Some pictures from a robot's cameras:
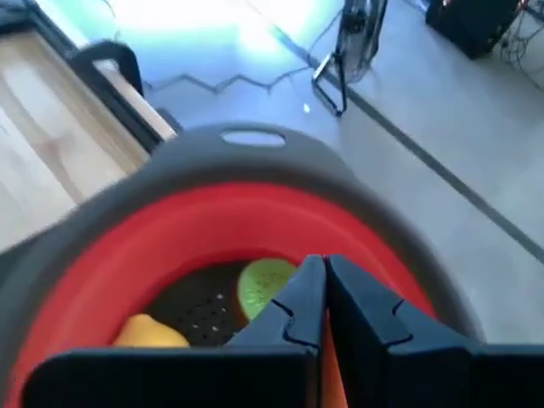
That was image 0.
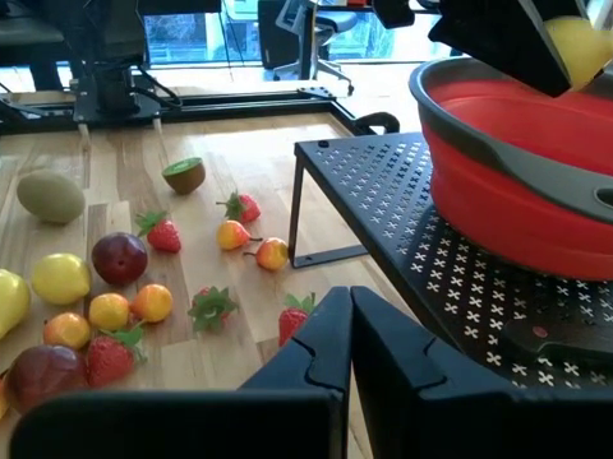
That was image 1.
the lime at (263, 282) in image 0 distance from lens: 0.20 meters
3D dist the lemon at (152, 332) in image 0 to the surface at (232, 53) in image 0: 1.93 meters
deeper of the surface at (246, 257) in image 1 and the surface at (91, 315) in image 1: the surface at (246, 257) in image 1
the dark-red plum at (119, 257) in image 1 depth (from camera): 0.37 meters
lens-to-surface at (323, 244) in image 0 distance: 0.21 meters
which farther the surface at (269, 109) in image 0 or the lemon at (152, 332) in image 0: the surface at (269, 109) in image 0
